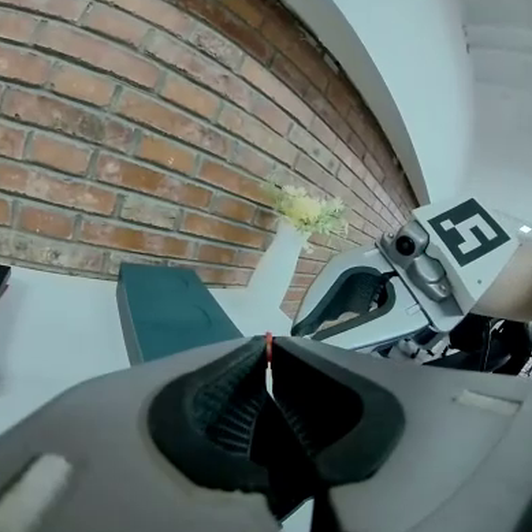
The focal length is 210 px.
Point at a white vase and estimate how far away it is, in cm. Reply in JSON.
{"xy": [271, 279], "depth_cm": 46.6}
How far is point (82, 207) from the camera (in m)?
0.295
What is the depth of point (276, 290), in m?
0.478
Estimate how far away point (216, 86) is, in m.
0.350
